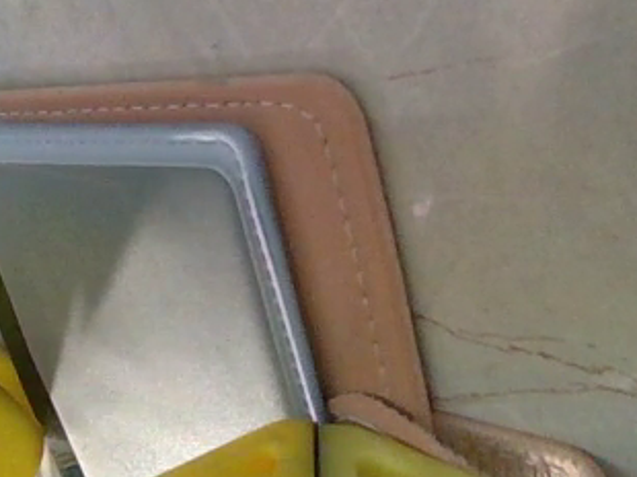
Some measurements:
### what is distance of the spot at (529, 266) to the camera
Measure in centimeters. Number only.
7.6

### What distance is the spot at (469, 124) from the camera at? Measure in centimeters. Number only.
7.2

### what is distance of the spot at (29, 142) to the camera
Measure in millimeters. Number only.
100

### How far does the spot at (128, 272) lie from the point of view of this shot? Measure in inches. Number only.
4.0

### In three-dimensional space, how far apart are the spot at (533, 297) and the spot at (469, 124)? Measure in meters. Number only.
0.018

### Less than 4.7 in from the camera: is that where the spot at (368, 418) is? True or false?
true

